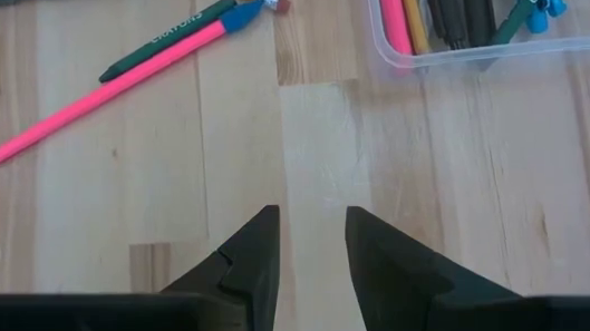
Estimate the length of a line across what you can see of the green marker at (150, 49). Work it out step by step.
Physical size ≈ 8.8 cm
Edges: (100, 79), (234, 0)
Size in the image = sqrt((234 - 100)^2 + (79 - 0)^2) = 156 px
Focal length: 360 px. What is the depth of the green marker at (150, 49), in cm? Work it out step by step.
Distance from the camera = focal length * physical size / size in the image = 360 * 8.8 / 156 = 20.3 cm
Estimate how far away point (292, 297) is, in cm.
18.9
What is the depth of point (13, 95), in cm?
20.8
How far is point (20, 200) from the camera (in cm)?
20.1
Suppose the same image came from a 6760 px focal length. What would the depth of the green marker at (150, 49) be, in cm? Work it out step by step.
Distance from the camera = focal length * physical size / size in the image = 6760 * 8.8 / 156 = 381.3 cm
